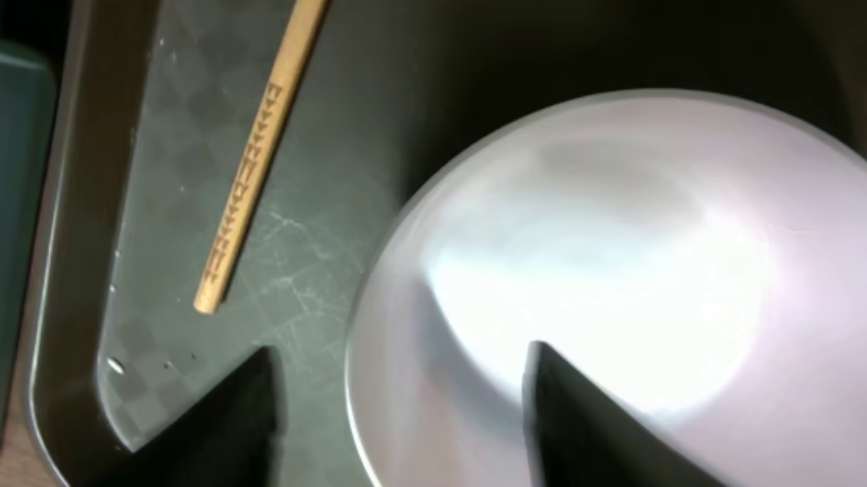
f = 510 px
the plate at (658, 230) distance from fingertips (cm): 8.5
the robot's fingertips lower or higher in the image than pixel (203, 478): higher
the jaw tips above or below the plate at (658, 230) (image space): below
